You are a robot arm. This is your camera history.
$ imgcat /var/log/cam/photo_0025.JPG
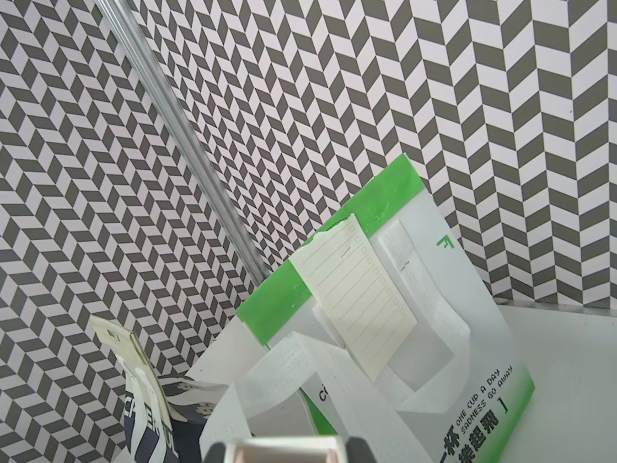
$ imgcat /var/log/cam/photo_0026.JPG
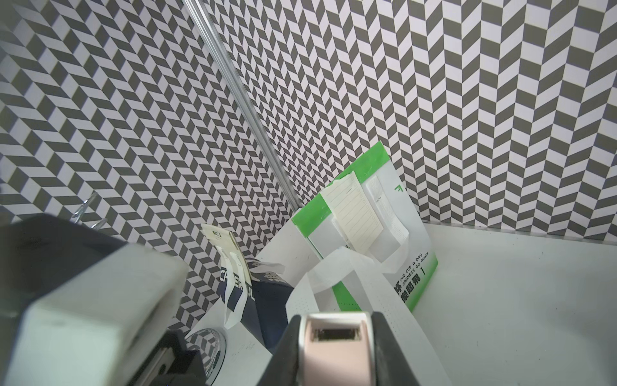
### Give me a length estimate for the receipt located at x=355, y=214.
11.3 centimetres

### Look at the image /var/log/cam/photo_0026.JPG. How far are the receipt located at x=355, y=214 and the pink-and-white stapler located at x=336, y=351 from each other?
28.1 centimetres

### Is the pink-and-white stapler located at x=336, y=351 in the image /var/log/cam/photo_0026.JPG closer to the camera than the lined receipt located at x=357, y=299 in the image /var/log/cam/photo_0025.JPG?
Yes

